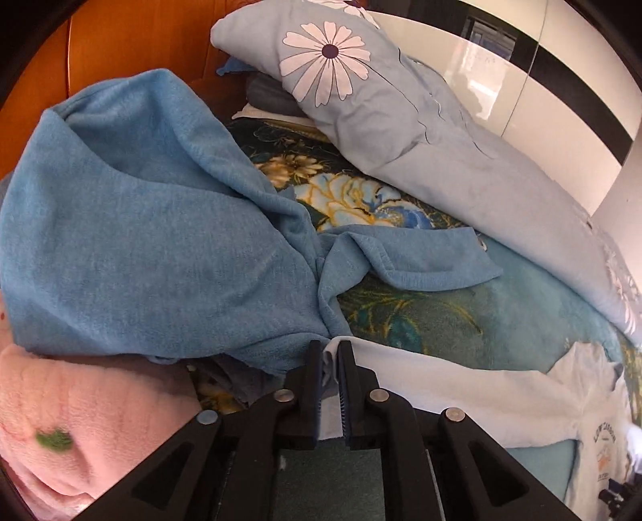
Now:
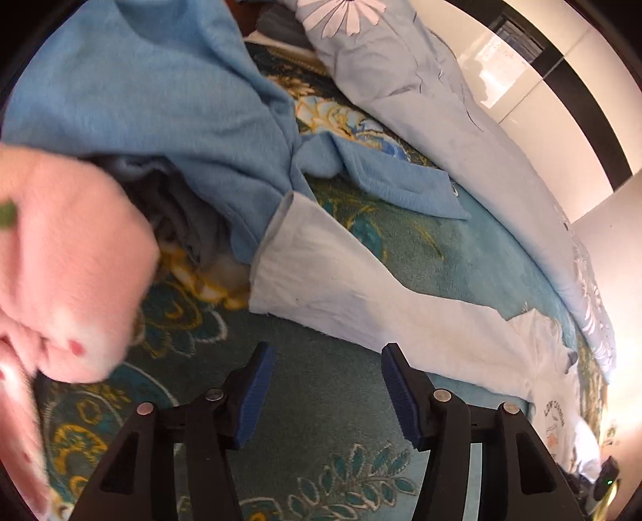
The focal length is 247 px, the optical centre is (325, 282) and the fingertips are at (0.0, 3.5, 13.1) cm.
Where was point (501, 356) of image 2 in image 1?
[547, 409]
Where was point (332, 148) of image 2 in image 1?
[356, 250]
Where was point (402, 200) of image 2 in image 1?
[435, 285]
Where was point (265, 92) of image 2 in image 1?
[274, 209]
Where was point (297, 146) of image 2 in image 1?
[320, 265]
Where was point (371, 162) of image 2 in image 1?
[397, 246]
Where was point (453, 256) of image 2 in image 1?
[491, 326]
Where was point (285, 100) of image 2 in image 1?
[297, 215]
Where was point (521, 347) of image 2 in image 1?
[565, 394]
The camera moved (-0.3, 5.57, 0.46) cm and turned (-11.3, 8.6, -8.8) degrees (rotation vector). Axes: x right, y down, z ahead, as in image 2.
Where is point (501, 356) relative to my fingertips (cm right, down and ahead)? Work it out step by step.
Match in image 1: (547, 409)
Lens distortion: too large to triangulate
Depth by eye ≈ 21.1 cm
Right of the camera ≈ 19.4 cm
Down from the camera ≈ 8.1 cm
Offset = (right, down, depth) - fingertips = (19.4, 8.1, 21.1) - (0.0, 3.5, 13.1) = (19.4, 4.6, 8.0) cm
Is that point where the fingertips would close? no
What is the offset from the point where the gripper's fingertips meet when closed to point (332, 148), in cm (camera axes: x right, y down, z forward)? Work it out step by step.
Match in image 1: (356, 250)
Lens distortion: too large to triangulate
Depth by eye ≈ 20.0 cm
Right of the camera ≈ 0.7 cm
Down from the camera ≈ -12.1 cm
Offset = (right, down, depth) - fingertips = (0.7, -12.1, 20.0) - (0.0, 3.5, 13.1) = (0.7, -15.6, 6.9) cm
Is that point where the fingertips would close? no
